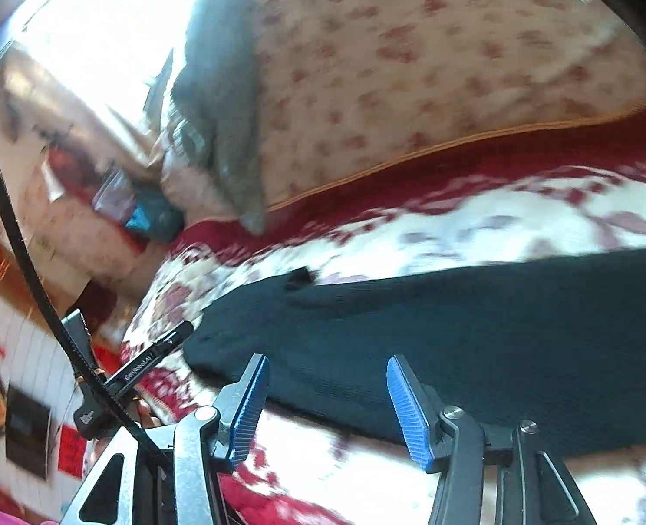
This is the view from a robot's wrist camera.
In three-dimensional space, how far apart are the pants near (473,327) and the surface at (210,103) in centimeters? 60.7cm
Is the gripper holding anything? No, its jaws are open with nothing held between them.
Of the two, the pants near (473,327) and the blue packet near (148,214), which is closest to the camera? the pants
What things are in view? Dark folded cloth, patterned blanket, curtain, bags, gripper jaws, black cable
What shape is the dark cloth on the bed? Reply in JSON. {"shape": "long strip"}
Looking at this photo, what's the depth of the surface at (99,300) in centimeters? 115.4cm
